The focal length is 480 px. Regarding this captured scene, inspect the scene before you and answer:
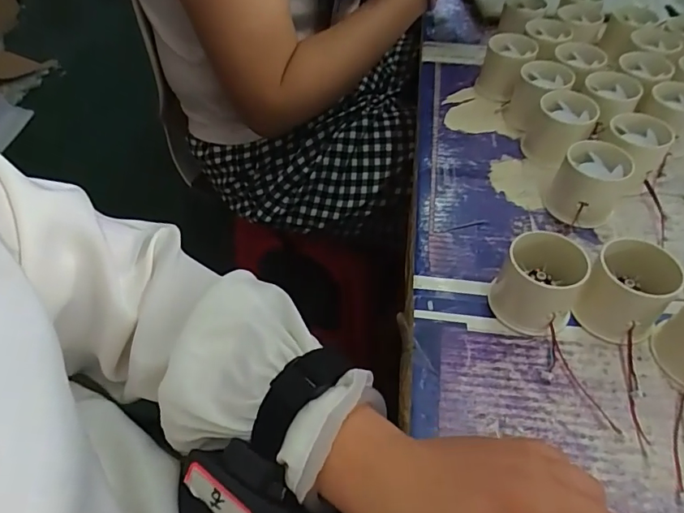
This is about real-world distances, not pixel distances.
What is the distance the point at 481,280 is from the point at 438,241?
0.047 m

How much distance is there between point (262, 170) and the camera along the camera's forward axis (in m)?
0.636

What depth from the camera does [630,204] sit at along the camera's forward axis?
1.354 ft

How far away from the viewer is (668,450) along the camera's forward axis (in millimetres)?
279

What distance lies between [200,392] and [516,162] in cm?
35.0

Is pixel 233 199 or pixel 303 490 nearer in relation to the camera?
pixel 303 490

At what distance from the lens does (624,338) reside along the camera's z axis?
0.322 meters

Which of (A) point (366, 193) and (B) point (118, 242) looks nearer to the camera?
(B) point (118, 242)

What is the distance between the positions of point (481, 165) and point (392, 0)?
0.198m

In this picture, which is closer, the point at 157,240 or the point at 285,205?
the point at 157,240

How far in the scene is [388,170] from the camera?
63.7 cm

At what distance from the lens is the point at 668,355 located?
1.033 ft

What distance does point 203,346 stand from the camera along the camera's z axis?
10.71 inches

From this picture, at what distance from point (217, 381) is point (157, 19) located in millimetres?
440

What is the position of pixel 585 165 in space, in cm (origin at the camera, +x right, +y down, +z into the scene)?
(20.2, -7.6, 39.5)

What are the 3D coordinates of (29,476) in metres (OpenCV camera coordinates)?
(-0.120, 0.084, 0.183)

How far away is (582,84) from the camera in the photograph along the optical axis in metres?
0.460

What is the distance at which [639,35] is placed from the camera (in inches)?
20.43

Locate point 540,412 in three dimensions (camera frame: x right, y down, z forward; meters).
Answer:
(0.123, 0.097, 0.296)

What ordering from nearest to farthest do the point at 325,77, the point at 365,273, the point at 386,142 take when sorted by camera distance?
1. the point at 325,77
2. the point at 386,142
3. the point at 365,273

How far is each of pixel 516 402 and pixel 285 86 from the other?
1.284 ft

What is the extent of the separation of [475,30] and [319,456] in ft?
1.931

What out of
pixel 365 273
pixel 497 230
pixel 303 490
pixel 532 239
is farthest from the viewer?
pixel 365 273
